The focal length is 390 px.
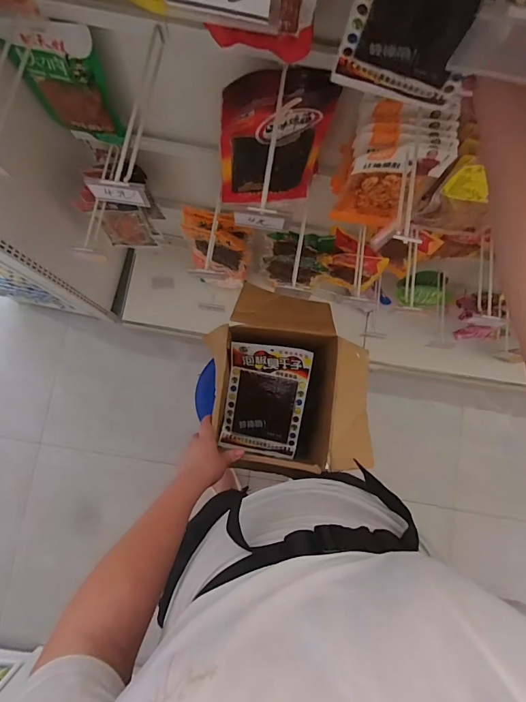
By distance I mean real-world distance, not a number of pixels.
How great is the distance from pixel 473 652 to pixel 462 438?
5.159 ft

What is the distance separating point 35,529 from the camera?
148.9 cm

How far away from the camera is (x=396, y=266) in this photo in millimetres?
1117

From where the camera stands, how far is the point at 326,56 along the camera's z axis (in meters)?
0.57

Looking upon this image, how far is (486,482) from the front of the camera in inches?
60.27

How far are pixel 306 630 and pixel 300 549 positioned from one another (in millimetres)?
87

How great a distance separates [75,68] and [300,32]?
0.42 meters

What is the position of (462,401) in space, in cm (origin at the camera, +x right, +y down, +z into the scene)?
(82.2, 20.7, 159.3)

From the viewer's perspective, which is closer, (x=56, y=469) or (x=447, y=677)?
(x=447, y=677)

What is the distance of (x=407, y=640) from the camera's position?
0.24 m

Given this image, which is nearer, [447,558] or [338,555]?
[338,555]

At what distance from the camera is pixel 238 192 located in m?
0.85

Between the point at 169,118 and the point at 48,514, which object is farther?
the point at 48,514

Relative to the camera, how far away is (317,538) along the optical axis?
0.37 m

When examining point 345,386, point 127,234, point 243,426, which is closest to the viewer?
point 345,386

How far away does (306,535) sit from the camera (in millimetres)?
376

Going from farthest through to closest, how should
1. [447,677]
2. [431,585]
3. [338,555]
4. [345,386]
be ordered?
[345,386]
[338,555]
[431,585]
[447,677]

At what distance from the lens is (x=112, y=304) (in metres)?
1.47

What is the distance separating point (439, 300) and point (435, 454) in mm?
801

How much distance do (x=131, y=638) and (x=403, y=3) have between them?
74.6cm

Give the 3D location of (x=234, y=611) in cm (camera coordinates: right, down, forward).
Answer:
(-2.3, 21.0, 31.1)

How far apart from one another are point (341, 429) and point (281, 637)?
0.48 meters

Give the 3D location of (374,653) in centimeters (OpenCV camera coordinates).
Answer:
(6.9, 18.7, 23.8)
